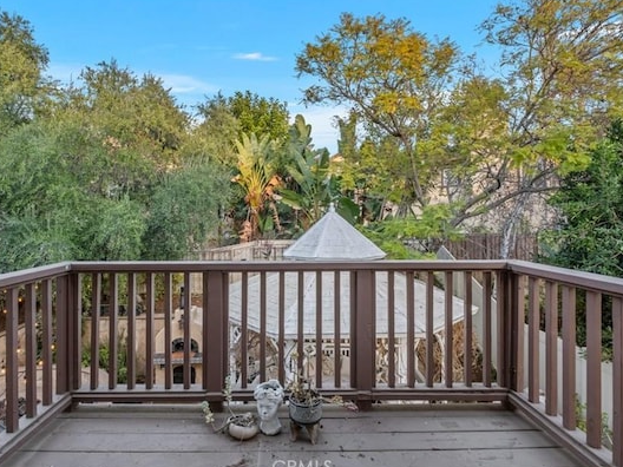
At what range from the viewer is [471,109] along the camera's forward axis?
5.74 meters

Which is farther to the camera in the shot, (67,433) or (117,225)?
(117,225)

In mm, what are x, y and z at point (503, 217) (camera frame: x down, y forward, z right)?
(-284, 7253, 3342)

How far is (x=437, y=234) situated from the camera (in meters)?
6.16

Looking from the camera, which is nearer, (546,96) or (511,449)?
(511,449)

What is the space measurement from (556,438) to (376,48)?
209 inches

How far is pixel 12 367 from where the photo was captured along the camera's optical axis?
1746 mm

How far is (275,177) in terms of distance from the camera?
1006 cm

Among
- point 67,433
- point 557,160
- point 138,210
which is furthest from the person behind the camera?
point 138,210

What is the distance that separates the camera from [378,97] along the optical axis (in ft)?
19.6

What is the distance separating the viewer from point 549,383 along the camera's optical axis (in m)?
2.11

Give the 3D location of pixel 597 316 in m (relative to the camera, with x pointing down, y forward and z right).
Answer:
(0.36, 1.86, 1.25)

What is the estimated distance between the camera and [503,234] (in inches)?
263

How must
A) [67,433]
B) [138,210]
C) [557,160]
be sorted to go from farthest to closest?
1. [138,210]
2. [557,160]
3. [67,433]

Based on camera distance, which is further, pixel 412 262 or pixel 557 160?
pixel 557 160

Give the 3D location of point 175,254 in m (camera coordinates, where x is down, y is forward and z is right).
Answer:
(0.35, 6.71, -2.33)

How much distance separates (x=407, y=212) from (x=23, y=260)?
257 inches

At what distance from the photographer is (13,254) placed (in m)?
5.12

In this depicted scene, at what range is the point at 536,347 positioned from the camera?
222 cm

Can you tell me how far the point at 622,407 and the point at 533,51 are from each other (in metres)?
5.33

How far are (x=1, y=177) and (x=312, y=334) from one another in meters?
4.65

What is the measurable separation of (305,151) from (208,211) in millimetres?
3563

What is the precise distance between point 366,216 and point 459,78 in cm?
447
